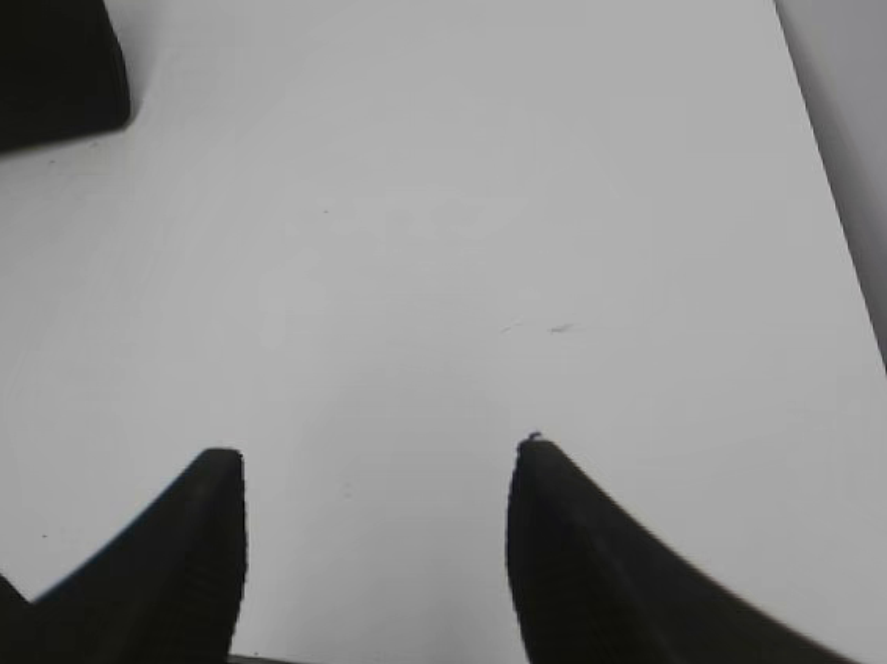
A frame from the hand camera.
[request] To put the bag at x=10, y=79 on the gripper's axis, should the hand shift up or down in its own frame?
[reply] up
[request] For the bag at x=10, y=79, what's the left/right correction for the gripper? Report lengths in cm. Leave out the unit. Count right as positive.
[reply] -17.8
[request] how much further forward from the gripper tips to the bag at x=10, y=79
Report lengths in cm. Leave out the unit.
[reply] 31.1
